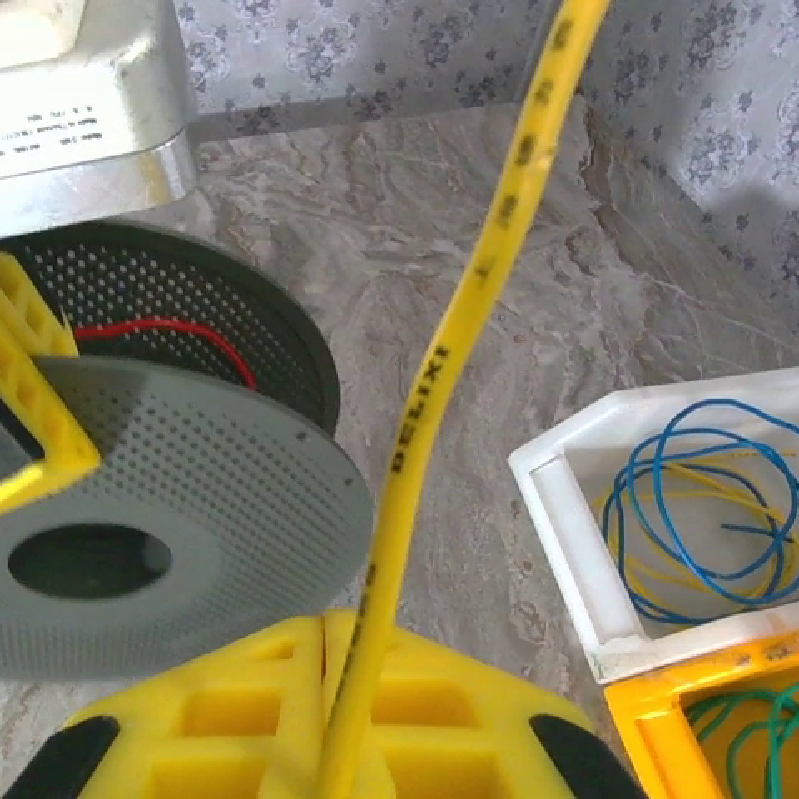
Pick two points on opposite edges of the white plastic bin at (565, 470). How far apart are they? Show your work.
Physical span ≈ 12.3 cm
Opposite edges: (670, 386), (739, 643)
Apparent span = √((739 - 670)² + (643 - 386)²) = 266 px
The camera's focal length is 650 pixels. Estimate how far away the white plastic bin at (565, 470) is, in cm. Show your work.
Depth = focal length × physical span / apparent span = 650 × 12.3 / 266 = 30.1 cm
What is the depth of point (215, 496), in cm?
20.1
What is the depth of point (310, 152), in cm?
53.9
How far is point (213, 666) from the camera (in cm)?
7.4
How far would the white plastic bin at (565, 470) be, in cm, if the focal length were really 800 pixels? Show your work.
Depth = focal length × physical span / apparent span = 800 × 12.3 / 266 = 37.0 cm
